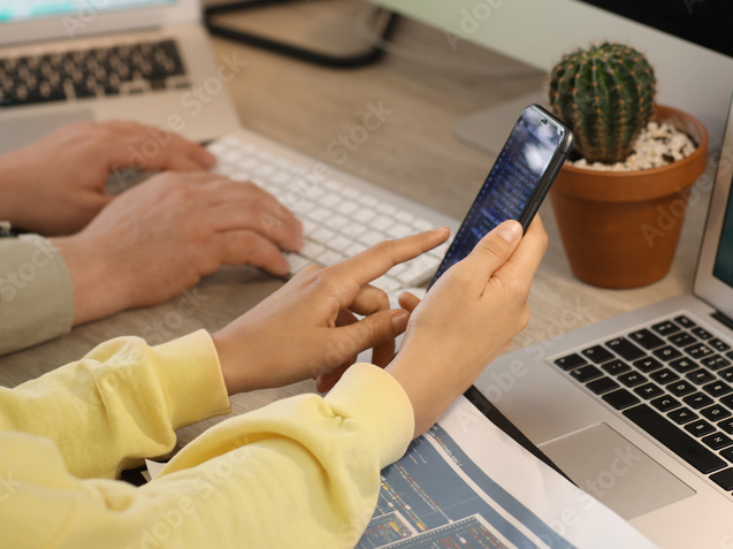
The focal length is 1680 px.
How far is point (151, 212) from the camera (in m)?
1.235
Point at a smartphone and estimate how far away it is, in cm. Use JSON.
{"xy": [513, 180], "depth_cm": 111.6}
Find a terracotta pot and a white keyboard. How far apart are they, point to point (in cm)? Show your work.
Terracotta pot: pixel (626, 214), depth ≈ 118.6 cm
White keyboard: pixel (333, 207), depth ≈ 128.9 cm
Offset across the image ≈ 21.4 cm
Depth offset = 128.9 − 118.6 = 10.3 cm
Distance = √(offset across the image² + depth offset²) = √(21.4² + 10.3²) = 23.7 cm
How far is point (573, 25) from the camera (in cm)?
134.7
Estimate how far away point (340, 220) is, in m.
1.272
